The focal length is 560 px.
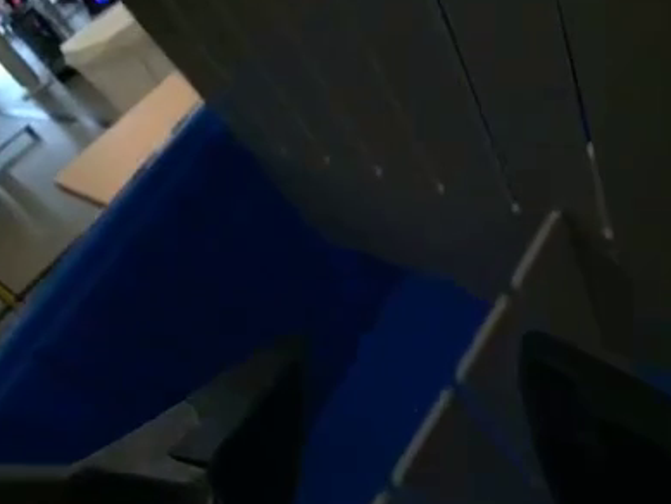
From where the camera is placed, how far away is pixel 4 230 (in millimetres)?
3133

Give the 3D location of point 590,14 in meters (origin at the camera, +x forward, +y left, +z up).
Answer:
(0.108, -0.050, 0.047)

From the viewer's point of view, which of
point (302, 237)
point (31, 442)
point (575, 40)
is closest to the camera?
point (575, 40)

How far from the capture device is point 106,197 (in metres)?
0.785

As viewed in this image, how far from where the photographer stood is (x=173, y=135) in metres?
0.289

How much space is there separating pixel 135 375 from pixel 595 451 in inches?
9.96

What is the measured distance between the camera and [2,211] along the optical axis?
331.6 cm

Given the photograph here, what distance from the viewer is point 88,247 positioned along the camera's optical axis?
26.5cm

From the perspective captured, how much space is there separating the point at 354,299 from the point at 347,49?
237mm

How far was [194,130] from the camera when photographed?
290 millimetres

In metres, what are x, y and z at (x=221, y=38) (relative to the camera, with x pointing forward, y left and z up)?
(0.217, 0.043, 0.081)

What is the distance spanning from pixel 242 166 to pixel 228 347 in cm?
10.2

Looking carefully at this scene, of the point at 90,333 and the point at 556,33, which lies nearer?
the point at 556,33

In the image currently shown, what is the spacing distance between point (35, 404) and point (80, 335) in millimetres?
35

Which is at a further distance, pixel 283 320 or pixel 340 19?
pixel 283 320

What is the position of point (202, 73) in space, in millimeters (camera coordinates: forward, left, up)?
(251, 58, 79)

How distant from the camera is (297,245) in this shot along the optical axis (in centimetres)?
34.5

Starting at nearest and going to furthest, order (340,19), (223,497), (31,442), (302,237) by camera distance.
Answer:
(223,497)
(340,19)
(31,442)
(302,237)

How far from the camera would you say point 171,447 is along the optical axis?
64 mm

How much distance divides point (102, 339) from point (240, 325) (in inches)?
3.05

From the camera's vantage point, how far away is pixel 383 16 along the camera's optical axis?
0.148 meters

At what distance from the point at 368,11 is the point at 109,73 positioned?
2.578 m
